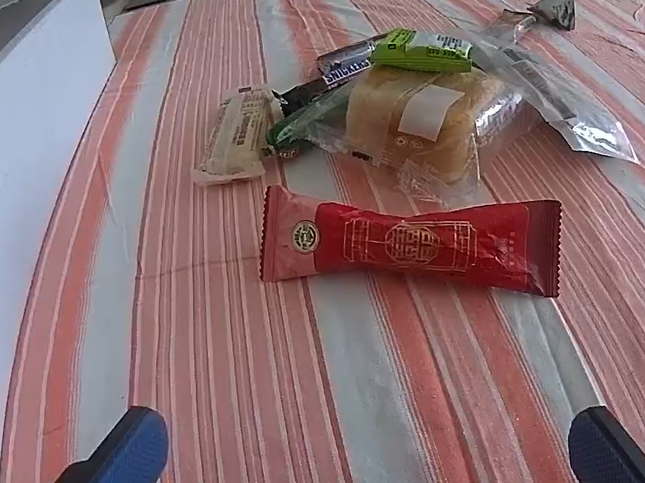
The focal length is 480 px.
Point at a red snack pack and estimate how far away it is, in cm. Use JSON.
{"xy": [506, 246], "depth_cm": 19.9}
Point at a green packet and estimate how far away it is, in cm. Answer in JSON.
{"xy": [412, 51], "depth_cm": 24.1}
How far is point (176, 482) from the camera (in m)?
0.151
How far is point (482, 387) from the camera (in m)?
0.177
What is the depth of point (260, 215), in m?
0.239
